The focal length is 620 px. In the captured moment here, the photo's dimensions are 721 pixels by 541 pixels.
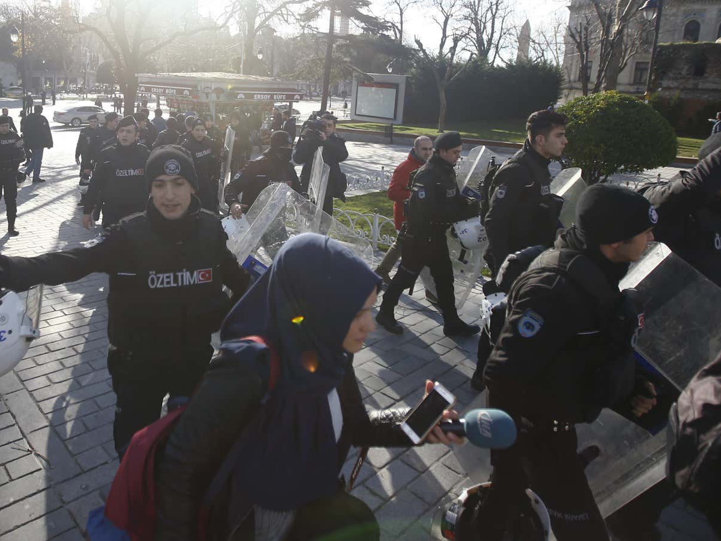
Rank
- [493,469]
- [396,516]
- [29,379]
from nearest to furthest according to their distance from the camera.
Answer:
[493,469], [396,516], [29,379]

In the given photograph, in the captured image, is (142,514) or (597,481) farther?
(597,481)

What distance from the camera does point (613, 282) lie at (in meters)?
2.66

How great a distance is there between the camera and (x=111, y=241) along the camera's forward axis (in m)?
3.01

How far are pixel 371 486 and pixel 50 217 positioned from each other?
9513 mm

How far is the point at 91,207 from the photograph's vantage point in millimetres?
7032

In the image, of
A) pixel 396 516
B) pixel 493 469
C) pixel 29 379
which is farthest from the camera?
pixel 29 379

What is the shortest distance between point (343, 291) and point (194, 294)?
155cm

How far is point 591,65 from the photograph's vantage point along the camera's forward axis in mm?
46614

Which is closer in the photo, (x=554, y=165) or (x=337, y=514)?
(x=337, y=514)

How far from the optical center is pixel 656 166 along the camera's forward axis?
32.9ft

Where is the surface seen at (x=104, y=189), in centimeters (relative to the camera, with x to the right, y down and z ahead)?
(-282, -90, 674)

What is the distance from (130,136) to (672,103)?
32100 millimetres

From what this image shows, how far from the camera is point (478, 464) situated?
3.13 metres

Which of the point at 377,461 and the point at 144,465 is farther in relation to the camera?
the point at 377,461

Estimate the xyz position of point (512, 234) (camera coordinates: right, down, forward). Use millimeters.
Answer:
(1176, -276, 4817)

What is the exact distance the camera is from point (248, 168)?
6.58m

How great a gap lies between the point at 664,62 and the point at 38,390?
4293cm

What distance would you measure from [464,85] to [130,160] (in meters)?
33.6

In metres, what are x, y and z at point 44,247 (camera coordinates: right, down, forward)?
(-4.69, -0.34, 9.05)

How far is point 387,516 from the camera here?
3.54m

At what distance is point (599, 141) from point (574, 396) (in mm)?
7808

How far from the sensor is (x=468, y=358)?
572cm
